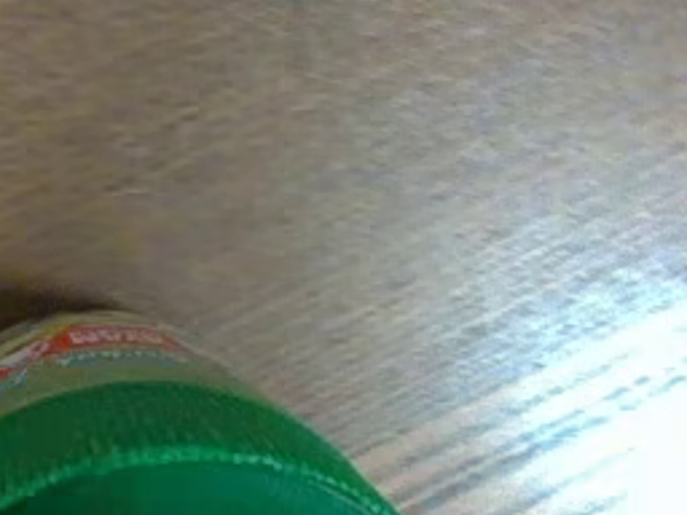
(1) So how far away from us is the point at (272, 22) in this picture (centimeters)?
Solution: 16.0 centimeters.
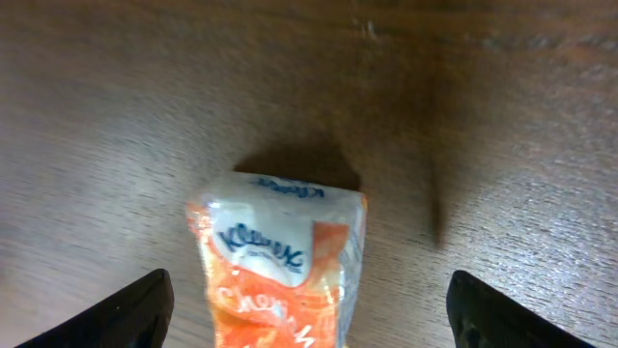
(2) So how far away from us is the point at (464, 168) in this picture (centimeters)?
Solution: 9.3 centimeters.
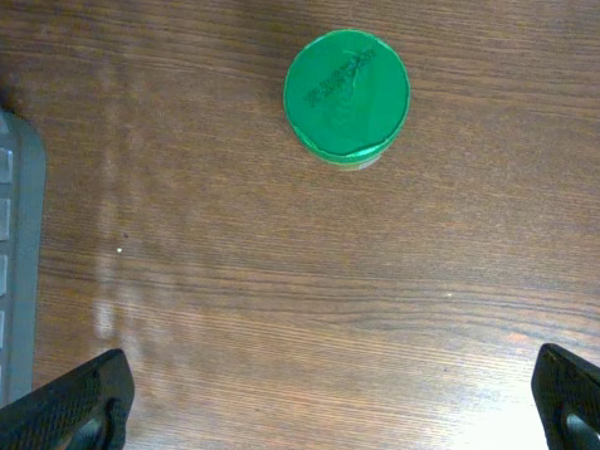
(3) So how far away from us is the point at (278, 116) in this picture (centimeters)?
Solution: 30.0 centimeters.
